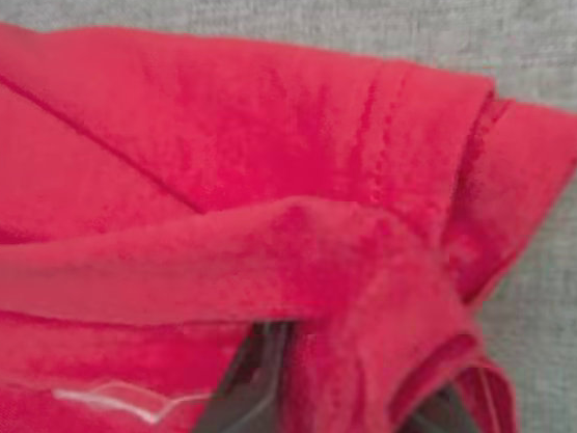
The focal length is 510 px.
For this image, determine the depth of the garment at [67, 161]. In inches, please. A rough figure will do. Return JSON.
Answer:
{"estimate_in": 4}
Is the distance from the camera to pixel [560, 203] greater than the distance to pixel [169, 328]? Return JSON.
Answer:
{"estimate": false}
how far away is pixel [528, 60] from the camera in this shot
In inches, please. A rough figure will do. Return JSON.
Answer:
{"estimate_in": 3}
Find the depth of pixel [401, 135]. In inches, please. A rough figure will do. Return JSON.
Answer:
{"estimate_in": 3}
Estimate how far from the lens pixel [130, 60] is. In inches, please. A rough figure will do. Return JSON.
Answer:
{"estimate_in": 4}
How much distance separates the camera from pixel [184, 294] (inches)? A rough figure will do. Return JSON.
Answer:
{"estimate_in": 4}
